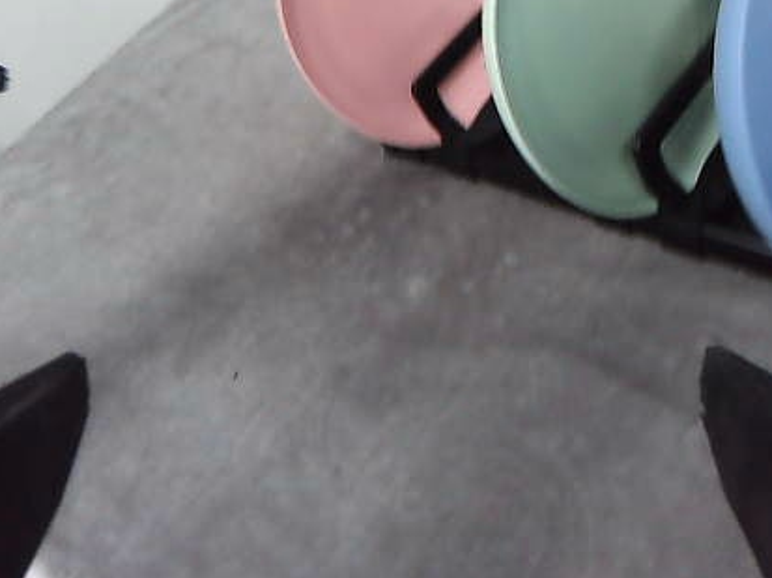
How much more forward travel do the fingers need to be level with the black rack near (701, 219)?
about 301 mm

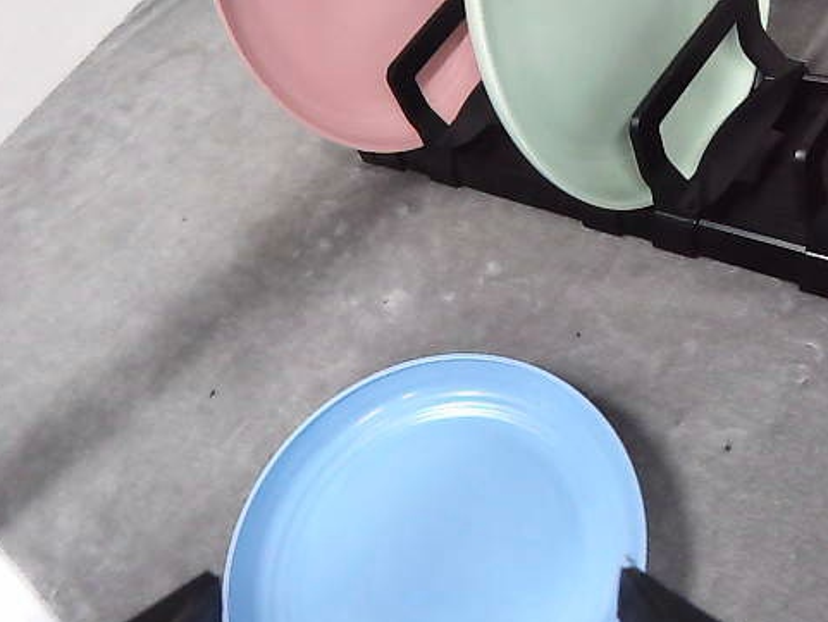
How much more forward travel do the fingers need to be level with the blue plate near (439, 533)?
about 213 mm

